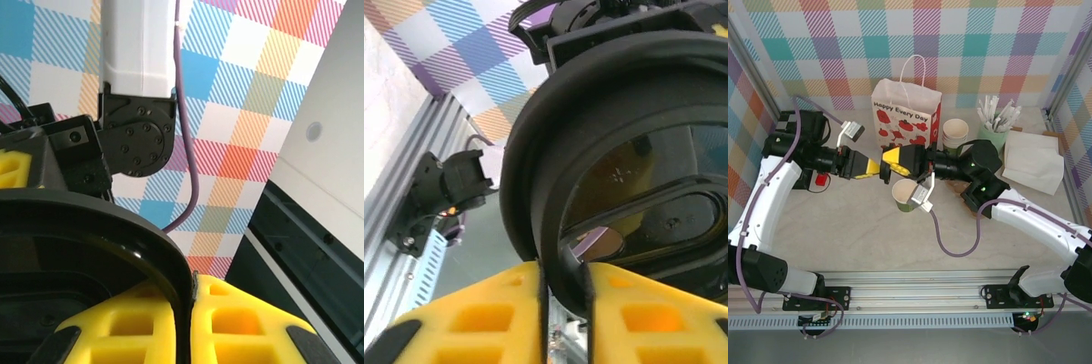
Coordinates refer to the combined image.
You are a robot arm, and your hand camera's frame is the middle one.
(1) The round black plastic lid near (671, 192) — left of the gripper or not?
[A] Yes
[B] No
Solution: B
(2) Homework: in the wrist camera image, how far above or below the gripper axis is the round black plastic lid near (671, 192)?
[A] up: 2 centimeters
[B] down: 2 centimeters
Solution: A
